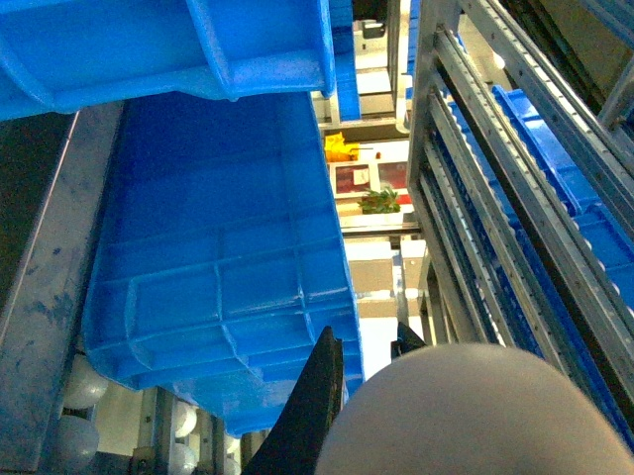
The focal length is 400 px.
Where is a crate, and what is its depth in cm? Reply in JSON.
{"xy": [221, 277], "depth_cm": 24.1}
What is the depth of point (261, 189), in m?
0.27
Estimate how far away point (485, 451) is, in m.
0.06
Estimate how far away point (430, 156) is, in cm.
118.5
